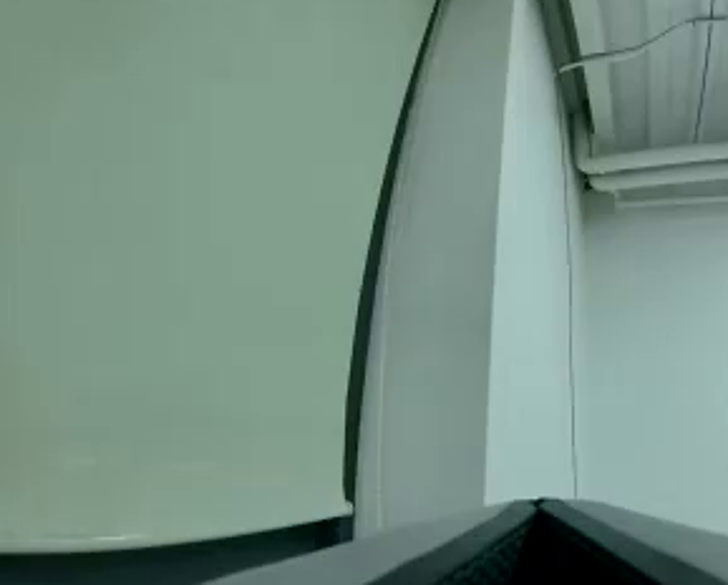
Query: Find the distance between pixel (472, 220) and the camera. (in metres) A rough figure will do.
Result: The camera is 0.61 metres from pixel (472, 220).
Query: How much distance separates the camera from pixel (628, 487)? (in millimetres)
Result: Estimated at 1336 millimetres.
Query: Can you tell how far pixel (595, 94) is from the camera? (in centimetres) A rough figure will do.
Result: Looks like 133 centimetres.
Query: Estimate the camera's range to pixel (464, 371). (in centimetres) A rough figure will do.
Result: About 53 centimetres from the camera.
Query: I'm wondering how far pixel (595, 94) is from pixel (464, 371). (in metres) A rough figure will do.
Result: Estimated: 1.51 metres.
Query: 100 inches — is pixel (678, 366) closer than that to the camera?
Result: Yes.
